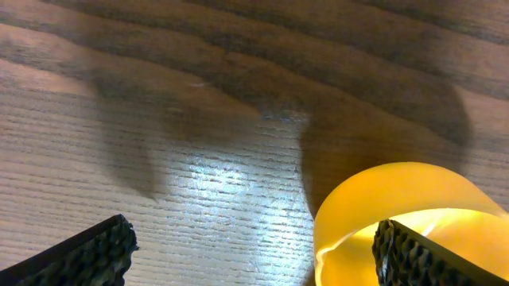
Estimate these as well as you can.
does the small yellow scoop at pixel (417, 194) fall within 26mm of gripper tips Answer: Nope.
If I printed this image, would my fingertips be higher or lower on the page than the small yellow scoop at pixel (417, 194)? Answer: Lower.
